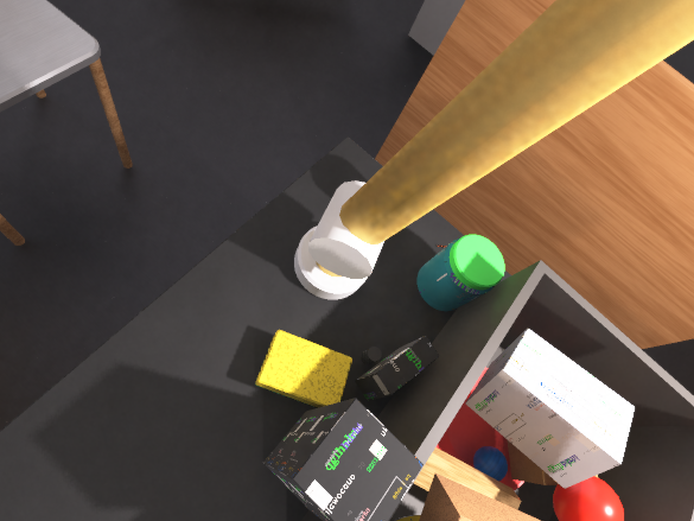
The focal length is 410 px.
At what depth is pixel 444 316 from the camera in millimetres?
599

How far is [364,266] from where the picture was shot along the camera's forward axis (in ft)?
1.473

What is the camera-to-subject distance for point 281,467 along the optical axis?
34.8 cm

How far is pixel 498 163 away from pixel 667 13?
0.404 ft

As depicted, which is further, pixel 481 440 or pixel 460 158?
pixel 481 440

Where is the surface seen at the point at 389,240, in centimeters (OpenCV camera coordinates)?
(6.5, -3.1, 62.3)

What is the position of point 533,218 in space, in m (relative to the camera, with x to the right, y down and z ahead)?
(0.429, -0.097, 0.943)

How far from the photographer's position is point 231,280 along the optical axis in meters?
0.528

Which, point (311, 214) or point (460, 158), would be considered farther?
point (311, 214)

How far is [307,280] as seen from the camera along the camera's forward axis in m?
0.527

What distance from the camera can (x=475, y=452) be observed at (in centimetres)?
52.7

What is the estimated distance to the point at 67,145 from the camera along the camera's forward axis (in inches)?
50.17

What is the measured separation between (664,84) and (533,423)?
572mm

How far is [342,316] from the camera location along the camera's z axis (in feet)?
1.816

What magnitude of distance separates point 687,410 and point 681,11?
453 millimetres

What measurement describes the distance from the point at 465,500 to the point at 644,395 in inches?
11.46

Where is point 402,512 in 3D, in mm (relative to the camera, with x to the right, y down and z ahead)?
(65, 293, 480)

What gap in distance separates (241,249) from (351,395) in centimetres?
24.1

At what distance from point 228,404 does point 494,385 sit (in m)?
0.296

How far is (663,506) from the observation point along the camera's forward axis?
42.5 centimetres

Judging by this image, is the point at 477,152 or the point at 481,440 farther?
the point at 481,440
